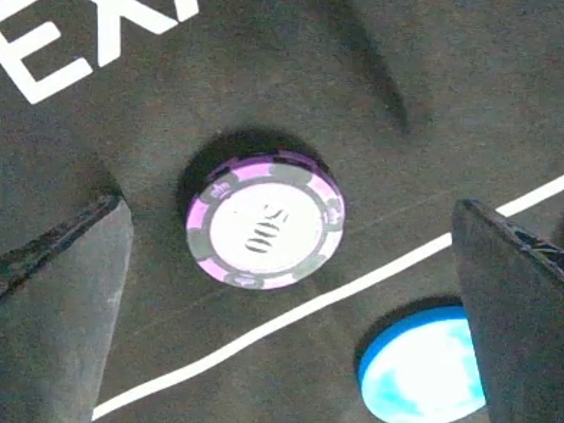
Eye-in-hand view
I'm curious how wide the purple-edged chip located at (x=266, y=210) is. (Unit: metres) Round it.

0.04 metres

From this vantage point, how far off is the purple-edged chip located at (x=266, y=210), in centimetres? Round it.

16 centimetres

